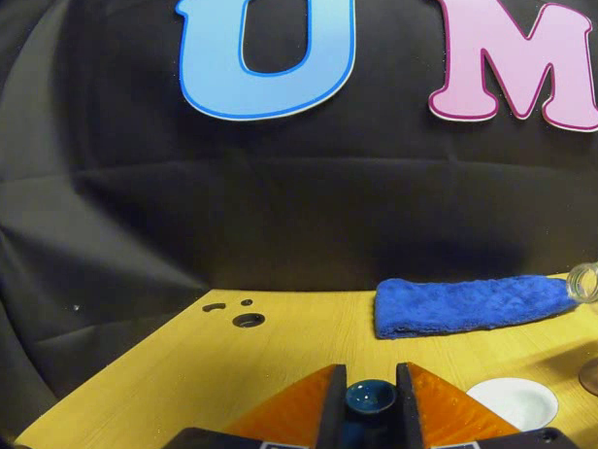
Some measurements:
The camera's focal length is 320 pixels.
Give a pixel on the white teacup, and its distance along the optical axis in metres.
(514, 402), 0.164 m
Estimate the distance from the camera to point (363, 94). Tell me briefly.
Point (363, 94) sits about 0.392 m away.
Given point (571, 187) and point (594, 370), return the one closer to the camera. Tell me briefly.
Looks like point (594, 370).
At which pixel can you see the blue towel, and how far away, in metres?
(466, 303), 0.410 m
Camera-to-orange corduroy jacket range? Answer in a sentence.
I can't tell, because I don't see any orange corduroy jacket.
